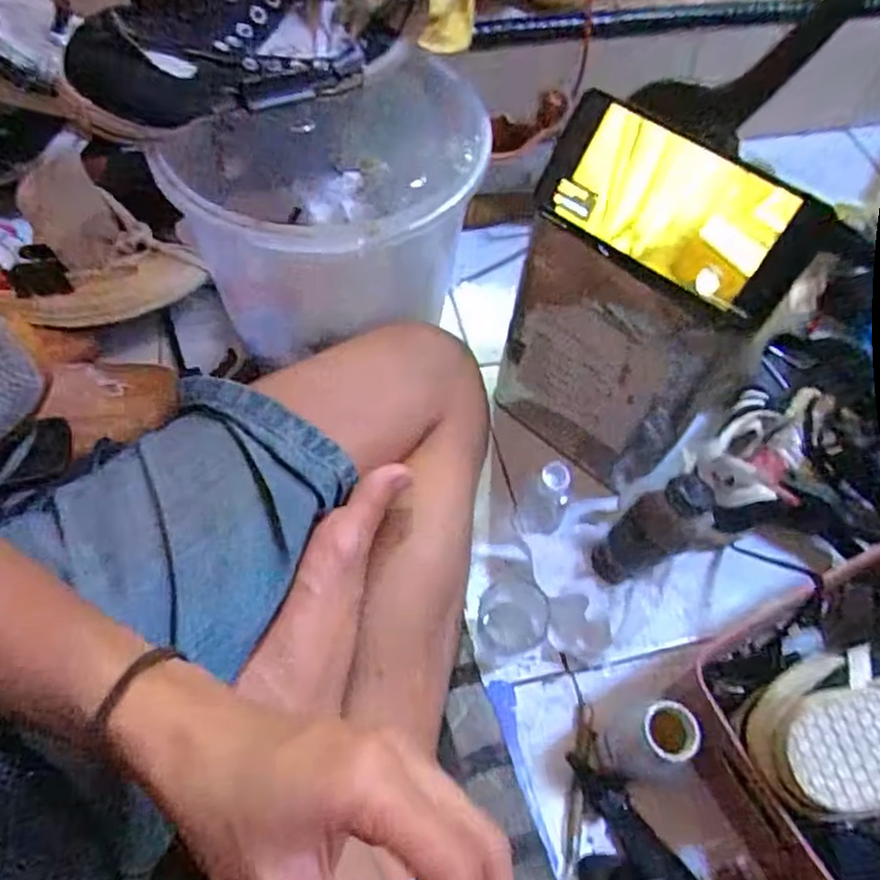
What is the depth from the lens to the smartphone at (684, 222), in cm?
41.0
